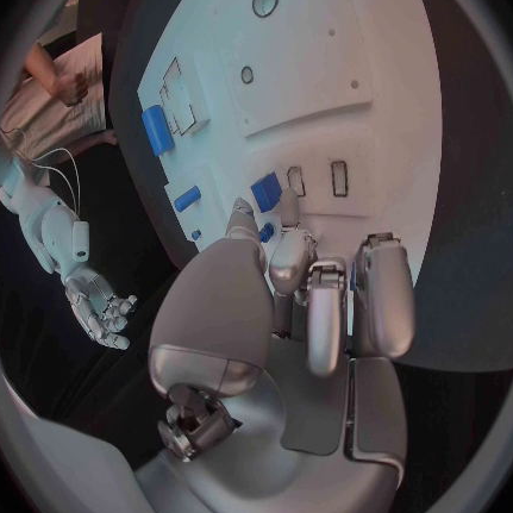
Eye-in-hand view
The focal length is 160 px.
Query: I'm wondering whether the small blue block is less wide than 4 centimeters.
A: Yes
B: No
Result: A
